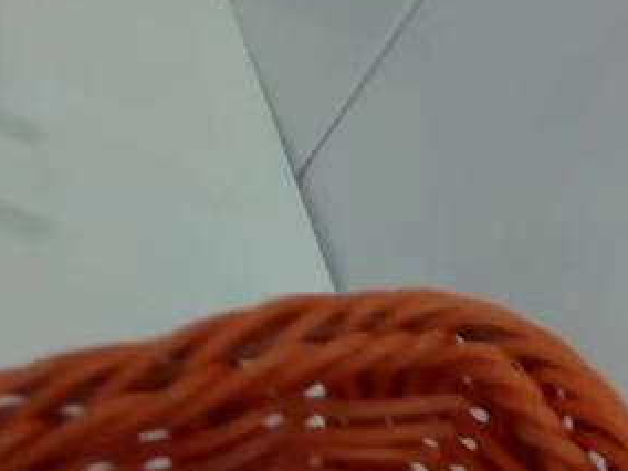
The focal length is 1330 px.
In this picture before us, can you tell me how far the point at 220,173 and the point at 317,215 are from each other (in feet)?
0.150

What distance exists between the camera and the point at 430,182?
499 mm

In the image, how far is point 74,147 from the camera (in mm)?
501

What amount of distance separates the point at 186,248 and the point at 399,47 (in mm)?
130

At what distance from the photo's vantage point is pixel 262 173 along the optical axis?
1.866ft

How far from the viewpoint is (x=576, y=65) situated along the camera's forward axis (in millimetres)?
446

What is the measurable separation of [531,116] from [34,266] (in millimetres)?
174

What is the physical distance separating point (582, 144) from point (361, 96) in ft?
0.498

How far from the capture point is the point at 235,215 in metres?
0.530

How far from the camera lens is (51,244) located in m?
0.450

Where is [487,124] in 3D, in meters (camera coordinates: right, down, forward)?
(0.063, -0.040, 0.480)

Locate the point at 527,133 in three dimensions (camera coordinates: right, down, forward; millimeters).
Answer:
(74, -35, 458)

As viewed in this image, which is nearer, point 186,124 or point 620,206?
point 620,206

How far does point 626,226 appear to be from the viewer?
400 mm

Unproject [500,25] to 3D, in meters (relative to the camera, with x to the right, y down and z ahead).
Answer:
(0.069, -0.078, 0.491)

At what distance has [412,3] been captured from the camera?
0.551m

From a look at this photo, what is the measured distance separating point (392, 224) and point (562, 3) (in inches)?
4.26

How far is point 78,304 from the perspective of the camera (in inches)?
17.10

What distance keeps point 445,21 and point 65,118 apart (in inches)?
6.01
